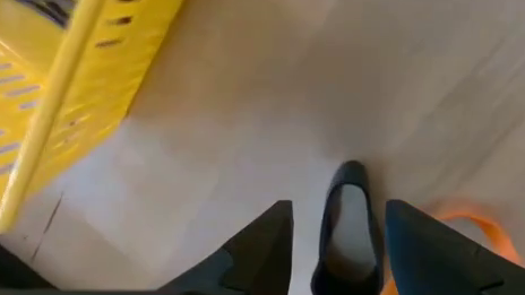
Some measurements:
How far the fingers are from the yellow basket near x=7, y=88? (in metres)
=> 0.134 metres.
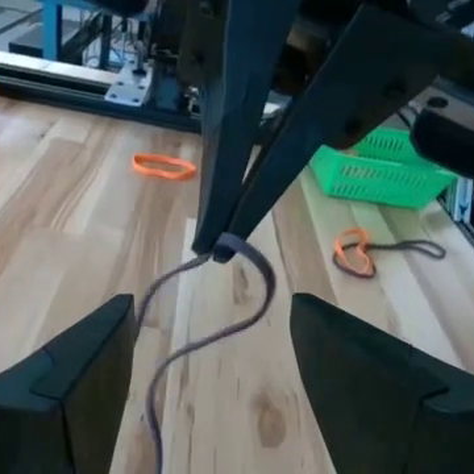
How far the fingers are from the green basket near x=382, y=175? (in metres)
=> 0.432 metres.
